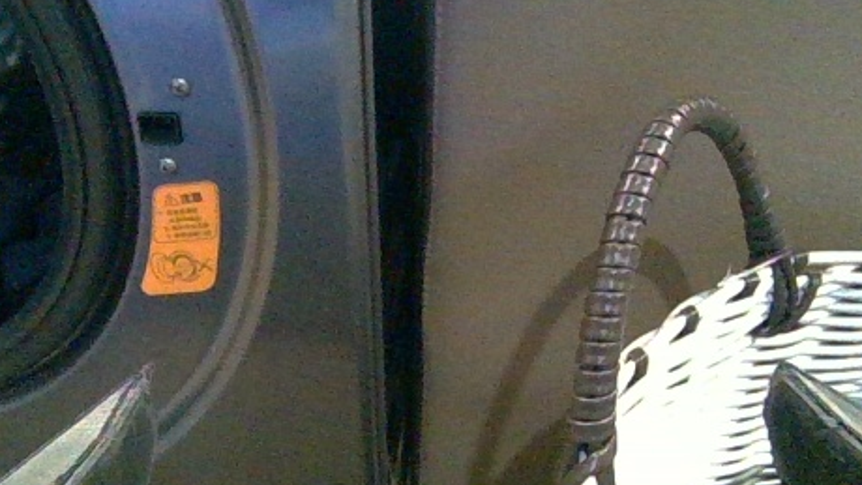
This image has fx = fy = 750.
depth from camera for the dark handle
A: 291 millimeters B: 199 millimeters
B
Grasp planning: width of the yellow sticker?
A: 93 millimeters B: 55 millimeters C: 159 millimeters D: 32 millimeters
D
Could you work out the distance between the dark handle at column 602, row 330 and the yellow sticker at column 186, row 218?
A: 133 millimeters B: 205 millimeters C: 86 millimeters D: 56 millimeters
B
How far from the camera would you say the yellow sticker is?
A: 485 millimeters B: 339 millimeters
B
